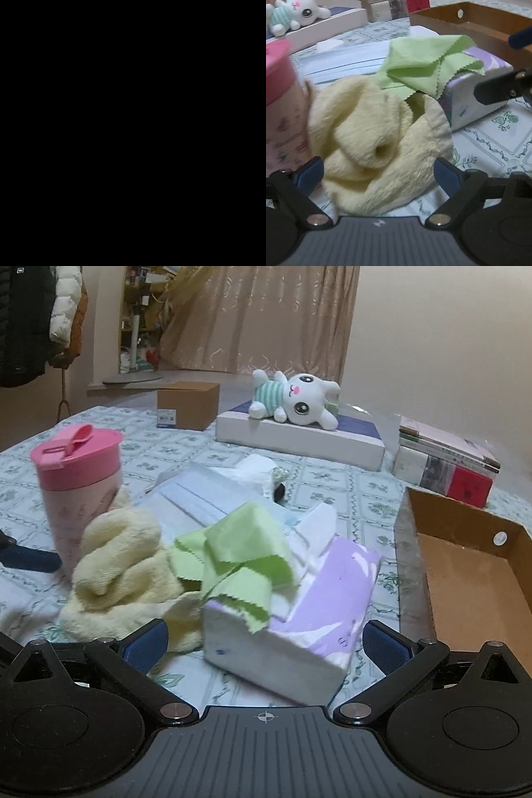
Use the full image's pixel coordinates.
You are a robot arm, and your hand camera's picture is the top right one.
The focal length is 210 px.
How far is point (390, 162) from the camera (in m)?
0.167
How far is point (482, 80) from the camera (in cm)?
19.9
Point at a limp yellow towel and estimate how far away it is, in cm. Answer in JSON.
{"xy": [381, 144], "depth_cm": 16.0}
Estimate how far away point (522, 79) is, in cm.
10.6
